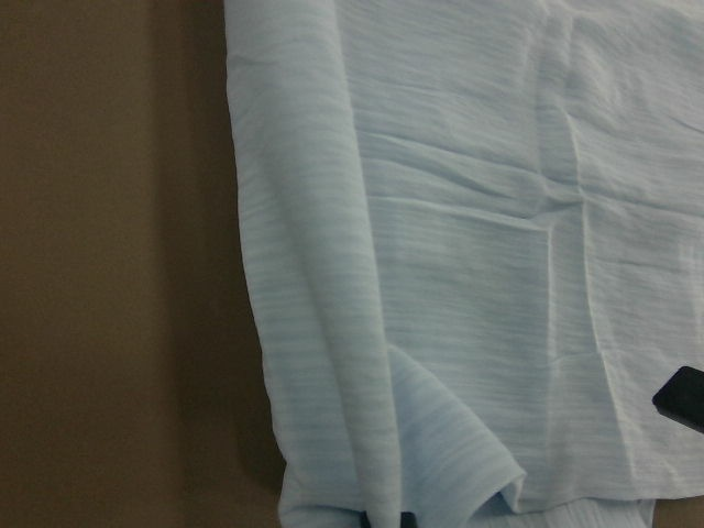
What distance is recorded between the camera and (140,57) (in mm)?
193

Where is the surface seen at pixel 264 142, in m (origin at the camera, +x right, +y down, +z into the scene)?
(-0.031, -0.044, 0.180)

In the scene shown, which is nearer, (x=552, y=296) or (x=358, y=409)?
(x=358, y=409)

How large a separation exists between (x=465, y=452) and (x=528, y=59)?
20.3 cm

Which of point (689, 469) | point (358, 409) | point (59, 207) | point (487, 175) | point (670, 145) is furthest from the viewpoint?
point (670, 145)

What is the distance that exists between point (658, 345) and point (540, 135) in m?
0.13

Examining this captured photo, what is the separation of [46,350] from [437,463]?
0.431 ft

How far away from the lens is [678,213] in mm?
296

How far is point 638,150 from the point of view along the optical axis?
290mm

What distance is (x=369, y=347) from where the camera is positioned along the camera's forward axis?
0.16 m

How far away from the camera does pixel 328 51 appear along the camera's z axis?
19.0 cm

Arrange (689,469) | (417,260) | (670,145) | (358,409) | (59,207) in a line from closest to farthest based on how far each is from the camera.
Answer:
(358,409) < (59,207) < (417,260) < (689,469) < (670,145)

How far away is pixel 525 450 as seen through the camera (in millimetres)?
228

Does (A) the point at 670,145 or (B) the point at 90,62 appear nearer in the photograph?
(B) the point at 90,62

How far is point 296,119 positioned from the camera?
17.6 cm

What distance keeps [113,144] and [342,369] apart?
11.6 centimetres

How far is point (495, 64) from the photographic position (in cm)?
25.5

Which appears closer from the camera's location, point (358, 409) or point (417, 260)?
point (358, 409)

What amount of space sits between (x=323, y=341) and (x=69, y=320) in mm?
86

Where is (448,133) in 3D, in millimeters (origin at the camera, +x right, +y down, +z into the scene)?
(44, -62, 237)

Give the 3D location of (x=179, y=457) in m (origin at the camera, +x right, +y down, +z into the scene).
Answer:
(-0.060, 0.066, 0.177)

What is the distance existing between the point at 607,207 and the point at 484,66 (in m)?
0.10

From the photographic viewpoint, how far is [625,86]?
0.29 metres
